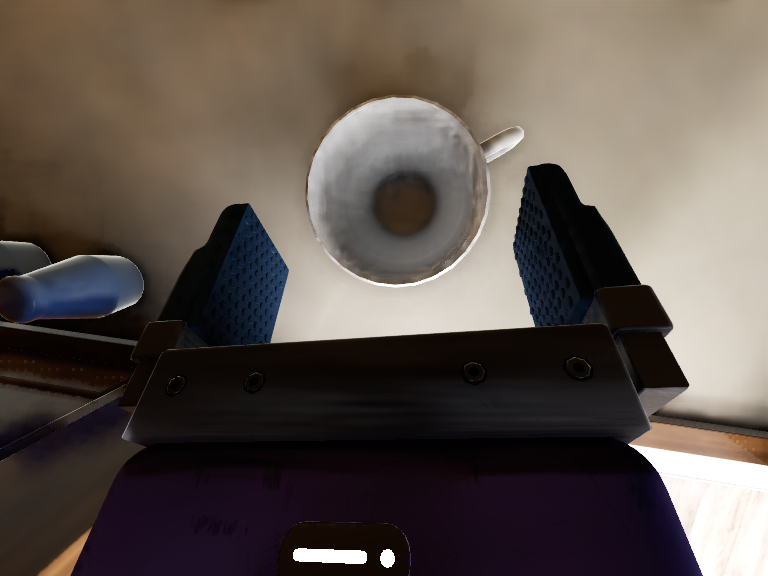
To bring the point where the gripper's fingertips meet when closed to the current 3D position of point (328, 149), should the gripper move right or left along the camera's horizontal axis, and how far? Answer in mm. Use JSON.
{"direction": "left", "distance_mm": 28}

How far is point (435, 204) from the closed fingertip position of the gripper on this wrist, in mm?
87

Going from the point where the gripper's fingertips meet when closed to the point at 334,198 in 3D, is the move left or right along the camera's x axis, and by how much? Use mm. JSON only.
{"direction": "left", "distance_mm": 29}

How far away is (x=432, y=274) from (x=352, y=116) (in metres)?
0.080

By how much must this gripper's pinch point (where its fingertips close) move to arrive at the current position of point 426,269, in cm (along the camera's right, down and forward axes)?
(2.0, 1.4, 4.0)

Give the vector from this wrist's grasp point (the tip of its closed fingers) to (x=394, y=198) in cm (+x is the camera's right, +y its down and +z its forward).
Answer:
(0.5, -3.2, 8.1)

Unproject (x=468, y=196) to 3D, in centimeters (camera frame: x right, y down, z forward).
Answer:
(4.4, -4.7, 17.5)

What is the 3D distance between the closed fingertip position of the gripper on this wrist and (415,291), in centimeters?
10.0

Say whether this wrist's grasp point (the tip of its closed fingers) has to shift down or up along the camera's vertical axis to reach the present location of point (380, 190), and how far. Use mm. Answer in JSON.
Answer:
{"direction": "up", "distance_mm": 37}

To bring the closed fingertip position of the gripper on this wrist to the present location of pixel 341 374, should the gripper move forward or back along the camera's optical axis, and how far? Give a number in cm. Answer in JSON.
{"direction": "back", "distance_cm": 6.3}

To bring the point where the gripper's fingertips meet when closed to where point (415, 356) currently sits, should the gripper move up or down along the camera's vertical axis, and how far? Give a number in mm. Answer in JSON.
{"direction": "down", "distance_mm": 37}

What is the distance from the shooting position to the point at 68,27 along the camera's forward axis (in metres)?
0.225

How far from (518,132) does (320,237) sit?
10.2cm

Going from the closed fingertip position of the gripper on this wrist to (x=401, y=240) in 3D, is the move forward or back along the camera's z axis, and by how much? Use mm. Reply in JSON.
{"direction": "forward", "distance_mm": 80}

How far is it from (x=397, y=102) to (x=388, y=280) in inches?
3.13

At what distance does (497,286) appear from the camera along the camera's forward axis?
8.50 inches

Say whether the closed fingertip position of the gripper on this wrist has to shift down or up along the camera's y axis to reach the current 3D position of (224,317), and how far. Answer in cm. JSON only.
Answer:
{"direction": "down", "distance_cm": 3.2}

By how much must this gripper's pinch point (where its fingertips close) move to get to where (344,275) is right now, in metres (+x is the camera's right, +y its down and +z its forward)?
(-0.028, 0.015, 0.099)

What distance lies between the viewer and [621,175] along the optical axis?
0.640 ft

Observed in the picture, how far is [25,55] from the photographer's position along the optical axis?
23.2 centimetres
